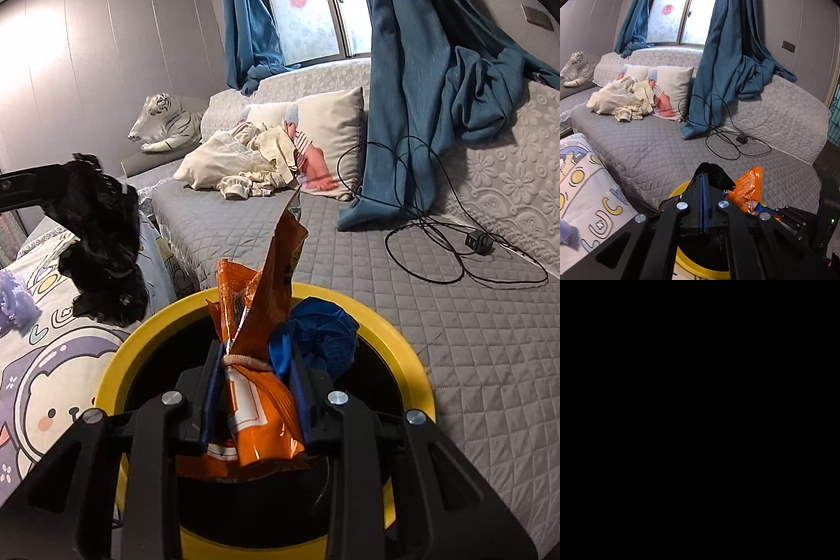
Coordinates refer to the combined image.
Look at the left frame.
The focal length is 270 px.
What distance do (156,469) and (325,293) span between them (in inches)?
9.55

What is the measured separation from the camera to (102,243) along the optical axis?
11.1 cm

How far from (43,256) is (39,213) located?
6.547 feet

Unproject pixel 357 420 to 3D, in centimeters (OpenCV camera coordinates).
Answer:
(2.3, 4.0, 6.7)

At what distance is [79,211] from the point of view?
0.104 m

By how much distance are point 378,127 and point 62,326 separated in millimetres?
840

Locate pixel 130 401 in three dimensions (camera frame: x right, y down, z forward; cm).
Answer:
(-12.2, 10.2, 17.8)

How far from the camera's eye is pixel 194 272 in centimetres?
67.5

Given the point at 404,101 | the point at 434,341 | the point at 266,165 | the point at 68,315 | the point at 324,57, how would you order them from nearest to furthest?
the point at 68,315 < the point at 434,341 < the point at 404,101 < the point at 266,165 < the point at 324,57

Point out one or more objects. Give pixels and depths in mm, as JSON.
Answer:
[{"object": "crumpled orange snack bag", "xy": [255, 302], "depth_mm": 104}, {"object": "cartoon blanket", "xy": [40, 388], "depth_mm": 156}, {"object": "blue curtain", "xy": [406, 130], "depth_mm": 610}, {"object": "charger", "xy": [479, 244], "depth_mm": 463}, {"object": "blue crumpled wrapper", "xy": [320, 336], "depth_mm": 128}, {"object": "yellow-rimmed bin", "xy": [398, 340], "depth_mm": 215}]

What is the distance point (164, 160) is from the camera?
69.10 inches

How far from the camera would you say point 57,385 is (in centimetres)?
16.3

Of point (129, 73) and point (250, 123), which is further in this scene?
point (129, 73)

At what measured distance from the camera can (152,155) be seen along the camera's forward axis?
1.722 metres

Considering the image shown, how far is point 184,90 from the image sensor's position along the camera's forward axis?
1785 millimetres

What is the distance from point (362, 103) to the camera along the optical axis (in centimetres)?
66.0

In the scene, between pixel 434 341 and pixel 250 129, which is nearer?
pixel 434 341

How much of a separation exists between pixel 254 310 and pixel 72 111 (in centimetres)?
248.7
